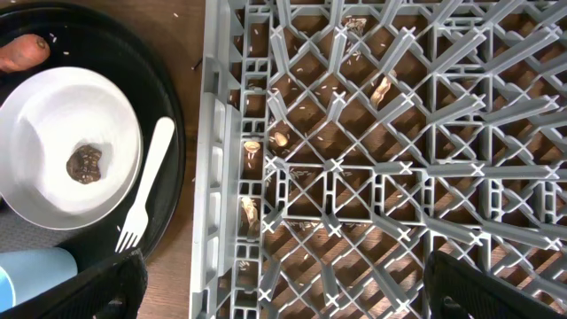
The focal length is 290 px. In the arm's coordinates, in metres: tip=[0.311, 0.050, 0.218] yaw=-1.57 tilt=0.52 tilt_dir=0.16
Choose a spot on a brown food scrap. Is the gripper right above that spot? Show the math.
Brown food scrap: at (83, 171)
Where the gripper would land: (299, 208)
Offset right in the image: about -0.242 m
Offset up in the image: about 0.037 m
Image right, in the arm's axes = (cos(yaw), sin(yaw)) = (cos(-1.57), sin(-1.57)) = (0.001, -1.000)
Image up, in the arm's axes = (-sin(yaw), cos(yaw)) = (1.000, 0.001)
Move = offset right * image right + offset up * image up = -0.242 * (0.001, -1.000) + 0.037 * (1.000, 0.001) = (0.037, 0.242) m
Goal = tip + move = (0.311, 0.050) + (0.037, 0.242) = (0.348, 0.292) m
Distance to move = sqrt(0.037^2 + 0.242^2) = 0.245 m
Lined up (within 0.02 m)? 0.245 >= 0.02, so no
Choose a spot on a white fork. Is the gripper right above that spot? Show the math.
White fork: at (136, 218)
Where the gripper would land: (299, 208)
Offset right in the image: about -0.183 m
Offset up in the image: about -0.015 m
Image right, in the arm's axes = (cos(yaw), sin(yaw)) = (cos(-1.57), sin(-1.57)) = (0.001, -1.000)
Image up, in the arm's axes = (-sin(yaw), cos(yaw)) = (1.000, 0.001)
Move = offset right * image right + offset up * image up = -0.183 * (0.001, -1.000) + (-0.015) * (1.000, 0.001) = (-0.015, 0.183) m
Goal = tip + move = (0.311, 0.050) + (-0.015, 0.183) = (0.296, 0.233) m
Distance to move = sqrt((-0.015)^2 + 0.183^2) = 0.184 m
Lined up (within 0.02 m)? 0.184 >= 0.02, so no
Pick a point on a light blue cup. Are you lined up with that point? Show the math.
Light blue cup: at (34, 269)
Where the gripper would land: (299, 208)
Offset right in the image: about -0.251 m
Offset up in the image: about -0.059 m
Image right, in the arm's axes = (cos(yaw), sin(yaw)) = (cos(-1.57), sin(-1.57)) = (0.001, -1.000)
Image up, in the arm's axes = (-sin(yaw), cos(yaw)) = (1.000, 0.001)
Move = offset right * image right + offset up * image up = -0.251 * (0.001, -1.000) + (-0.059) * (1.000, 0.001) = (-0.059, 0.251) m
Goal = tip + move = (0.311, 0.050) + (-0.059, 0.251) = (0.252, 0.301) m
Distance to move = sqrt((-0.059)^2 + 0.251^2) = 0.258 m
Lined up (within 0.02 m)? 0.258 >= 0.02, so no
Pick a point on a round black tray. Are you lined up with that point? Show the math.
Round black tray: at (103, 47)
Where the gripper would land: (299, 208)
Offset right in the image: about -0.240 m
Offset up in the image: about 0.189 m
Image right, in the arm's axes = (cos(yaw), sin(yaw)) = (cos(-1.57), sin(-1.57)) = (0.001, -1.000)
Image up, in the arm's axes = (-sin(yaw), cos(yaw)) = (1.000, 0.001)
Move = offset right * image right + offset up * image up = -0.240 * (0.001, -1.000) + 0.189 * (1.000, 0.001) = (0.189, 0.240) m
Goal = tip + move = (0.311, 0.050) + (0.189, 0.240) = (0.500, 0.290) m
Distance to move = sqrt(0.189^2 + 0.240^2) = 0.305 m
Lined up (within 0.02 m)? 0.305 >= 0.02, so no
